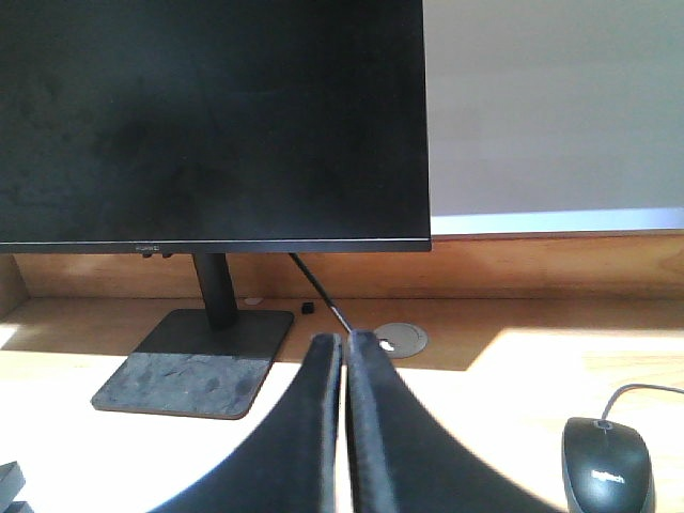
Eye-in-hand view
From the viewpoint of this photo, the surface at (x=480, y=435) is 0.467 meters away.
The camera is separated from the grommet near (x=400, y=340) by 0.607 meters.
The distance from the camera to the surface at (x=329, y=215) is 0.462 meters.
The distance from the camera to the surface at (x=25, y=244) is 0.546 meters.
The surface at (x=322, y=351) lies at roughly 0.106 meters from the camera.
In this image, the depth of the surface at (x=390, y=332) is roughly 0.621 meters.
